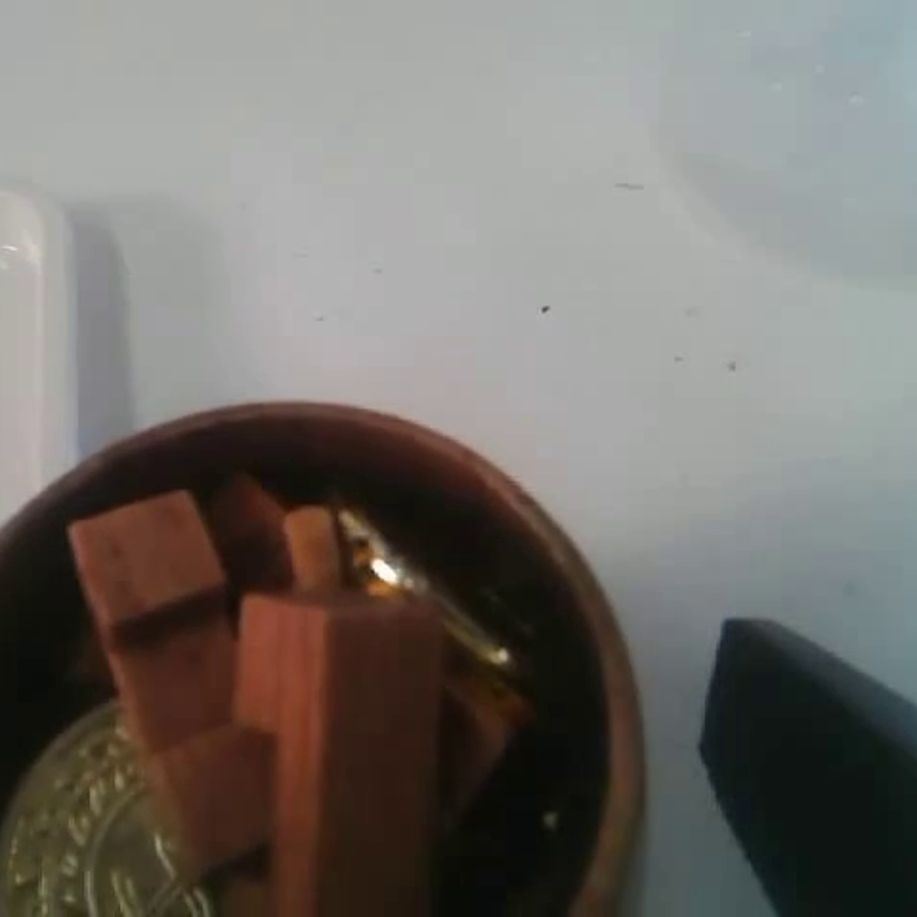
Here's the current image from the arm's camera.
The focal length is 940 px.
Prompt: Does reaching the coin @ (83, 851) mean moving the hand left or right?
Response: Left.

